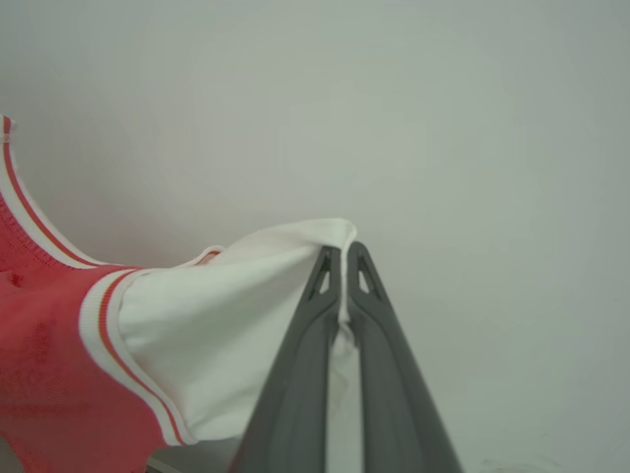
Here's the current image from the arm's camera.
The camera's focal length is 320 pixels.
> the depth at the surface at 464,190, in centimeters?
27.2
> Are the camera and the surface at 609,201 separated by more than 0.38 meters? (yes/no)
no
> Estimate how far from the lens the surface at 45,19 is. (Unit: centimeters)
29.0
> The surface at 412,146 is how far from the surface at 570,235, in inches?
6.5
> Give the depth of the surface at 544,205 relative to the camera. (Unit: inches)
10.4
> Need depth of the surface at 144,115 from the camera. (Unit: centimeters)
30.4
